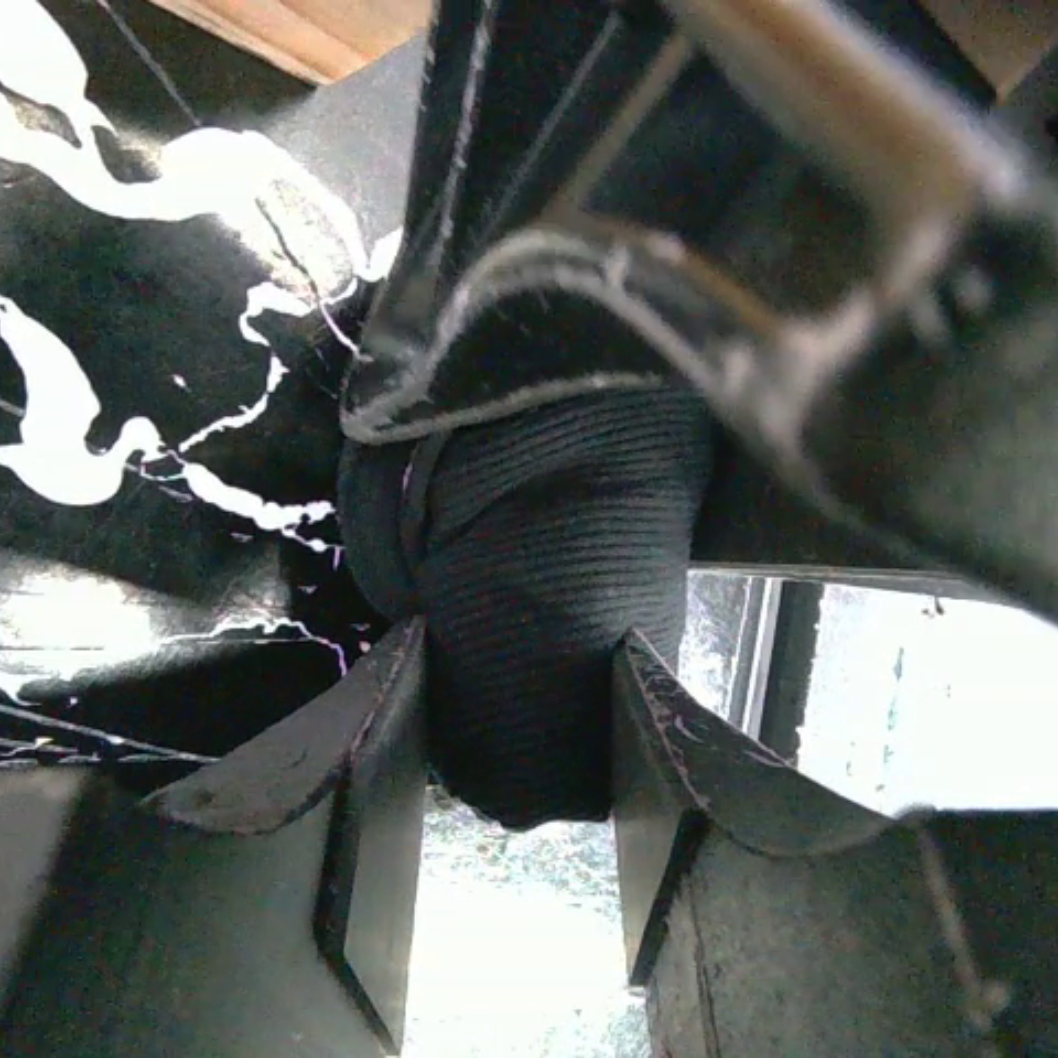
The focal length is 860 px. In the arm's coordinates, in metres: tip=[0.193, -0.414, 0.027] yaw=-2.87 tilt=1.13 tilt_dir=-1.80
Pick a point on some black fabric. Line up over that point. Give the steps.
Black fabric: pixel (541, 545)
Where the gripper would land: (448, 641)
Offset right in the image ≈ -0.012 m, ignoring height (the point only appears right of the landing spot because of the viewpoint)
Offset up in the image ≈ 0.018 m
Image right, in the arm's axes = (cos(yaw), sin(yaw)) = (cos(-2.87), sin(-2.87)) = (-0.963, -0.268)
Image up, in the arm's axes = (-sin(yaw), cos(yaw)) = (0.268, -0.963)
Move = offset right * image right + offset up * image up = -0.012 * (-0.963, -0.268) + 0.018 * (0.268, -0.963) = (0.016, -0.014) m
New position = tip + move = (0.193, -0.414) + (0.016, -0.014) = (0.209, -0.428) m
Length of the move = sqrt(0.016^2 + (-0.014)^2) = 0.021 m
Lined up before the move (within 0.02 m)? 0.021 >= 0.02, so no
